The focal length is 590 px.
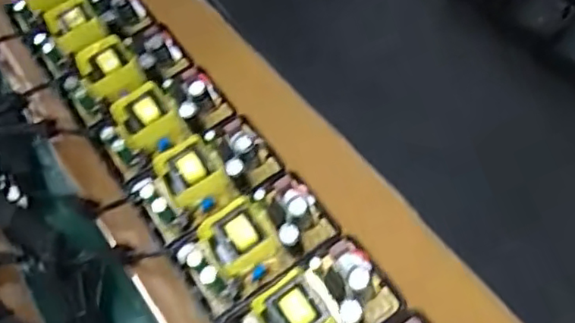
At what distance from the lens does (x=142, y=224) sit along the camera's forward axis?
293mm

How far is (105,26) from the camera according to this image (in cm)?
32.9

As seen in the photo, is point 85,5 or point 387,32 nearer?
point 85,5

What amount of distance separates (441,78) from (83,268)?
0.904 feet

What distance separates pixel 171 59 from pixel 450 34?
0.211 m

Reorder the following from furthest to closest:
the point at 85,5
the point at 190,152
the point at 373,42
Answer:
the point at 373,42, the point at 85,5, the point at 190,152

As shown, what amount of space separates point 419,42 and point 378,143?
0.080 metres

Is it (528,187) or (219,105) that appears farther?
(528,187)

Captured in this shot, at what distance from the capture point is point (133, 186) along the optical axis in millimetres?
290

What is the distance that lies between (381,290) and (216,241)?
0.080 metres

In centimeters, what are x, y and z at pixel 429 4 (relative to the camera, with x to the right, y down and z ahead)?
(10.5, -11.5, 43.4)

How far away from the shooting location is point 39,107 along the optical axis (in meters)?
0.341

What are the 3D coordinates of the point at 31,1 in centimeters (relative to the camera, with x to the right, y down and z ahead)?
(-15.0, -9.4, 34.5)

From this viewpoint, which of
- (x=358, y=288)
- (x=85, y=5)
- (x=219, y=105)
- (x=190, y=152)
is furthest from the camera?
(x=85, y=5)

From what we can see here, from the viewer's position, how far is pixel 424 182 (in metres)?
0.426

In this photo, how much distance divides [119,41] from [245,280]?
0.152 metres

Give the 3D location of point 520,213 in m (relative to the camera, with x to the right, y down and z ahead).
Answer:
(0.160, 0.036, 0.405)

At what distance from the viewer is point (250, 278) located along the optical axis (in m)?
0.261

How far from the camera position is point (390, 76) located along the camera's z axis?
1.437ft

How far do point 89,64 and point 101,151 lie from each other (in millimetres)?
52

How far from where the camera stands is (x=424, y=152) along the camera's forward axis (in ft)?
1.405

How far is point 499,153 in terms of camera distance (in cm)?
41.6

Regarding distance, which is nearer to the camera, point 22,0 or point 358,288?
point 358,288
